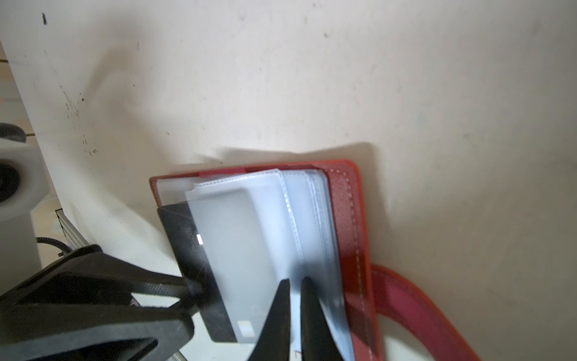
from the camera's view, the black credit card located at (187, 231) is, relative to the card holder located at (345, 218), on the left.
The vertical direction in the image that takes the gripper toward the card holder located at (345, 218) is up.
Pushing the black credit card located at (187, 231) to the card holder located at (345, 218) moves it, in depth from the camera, closer
